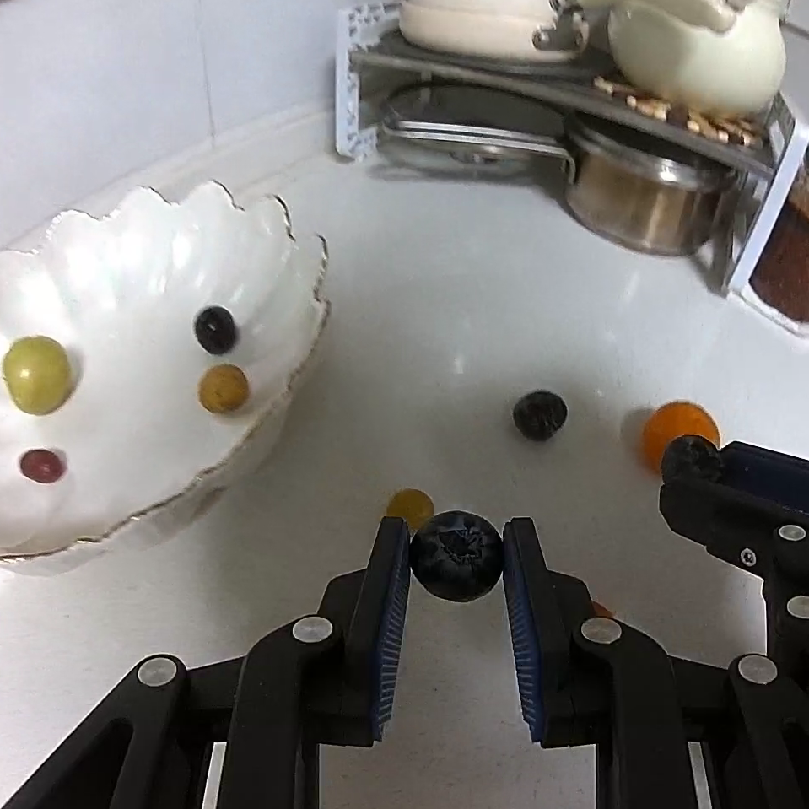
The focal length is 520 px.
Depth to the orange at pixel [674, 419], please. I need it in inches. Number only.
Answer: 10.3
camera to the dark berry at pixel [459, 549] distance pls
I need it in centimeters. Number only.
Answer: 11.6
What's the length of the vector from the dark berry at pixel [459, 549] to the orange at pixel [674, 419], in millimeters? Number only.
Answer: 188
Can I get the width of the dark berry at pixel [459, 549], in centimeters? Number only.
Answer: 2.2
